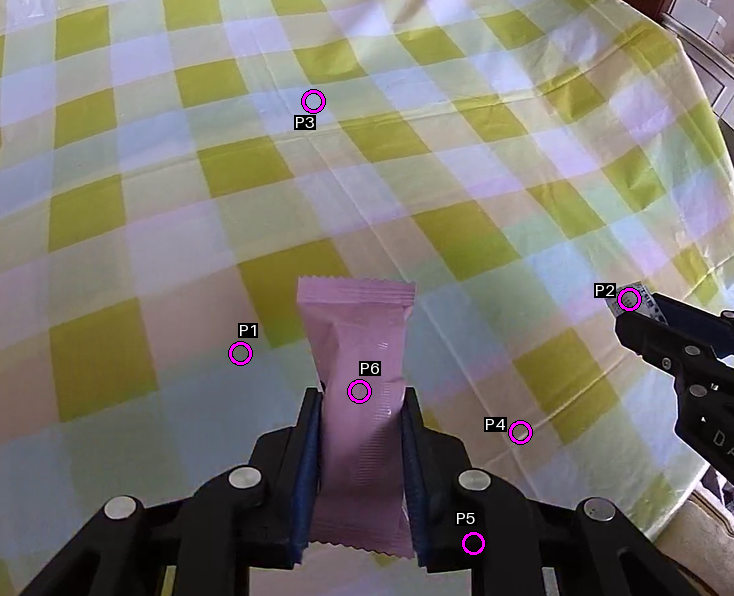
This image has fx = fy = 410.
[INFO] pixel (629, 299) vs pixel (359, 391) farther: pixel (629, 299)
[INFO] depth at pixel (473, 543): 62 mm
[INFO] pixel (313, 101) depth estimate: 315 mm
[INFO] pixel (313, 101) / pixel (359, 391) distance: 284 mm
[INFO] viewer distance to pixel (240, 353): 188 mm
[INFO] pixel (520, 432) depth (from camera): 191 mm
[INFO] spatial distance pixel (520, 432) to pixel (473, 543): 144 mm
